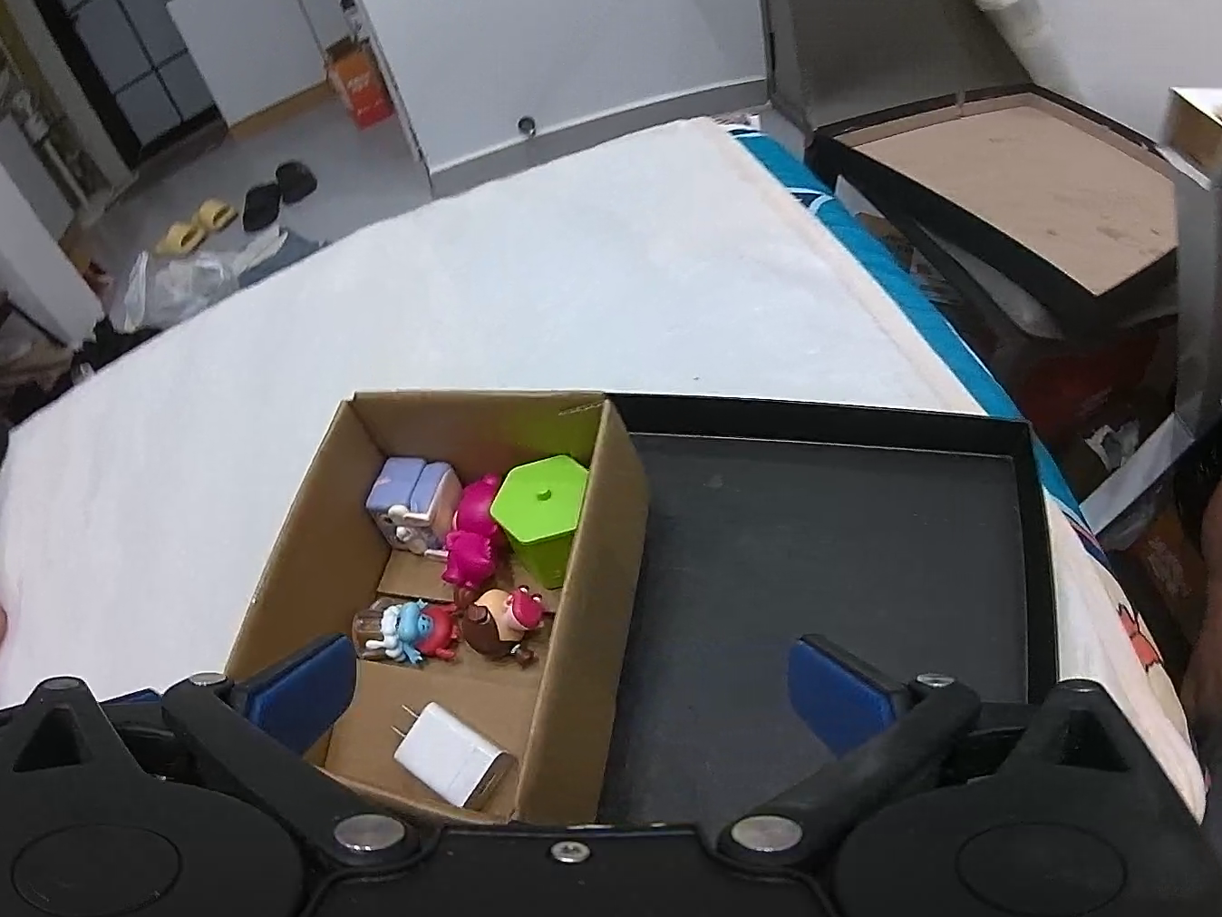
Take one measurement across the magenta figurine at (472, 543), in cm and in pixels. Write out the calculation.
Real size: about 6.6 cm
Edge pixels: (457, 587), (498, 476)
Size in pixels = sqrt((498 - 457)^2 + (587 - 476)^2) = 118 px
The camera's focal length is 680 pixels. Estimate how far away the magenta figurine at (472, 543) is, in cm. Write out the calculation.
Distance from the camera = focal length * real size / size in pixels = 680 * 6.6 / 118 = 38.0 cm
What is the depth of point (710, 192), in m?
0.557
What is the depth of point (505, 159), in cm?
153.8
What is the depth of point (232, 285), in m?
1.284
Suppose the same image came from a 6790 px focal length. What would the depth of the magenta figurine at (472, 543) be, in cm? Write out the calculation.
Distance from the camera = focal length * real size / size in pixels = 6790 * 6.6 / 118 = 379.8 cm
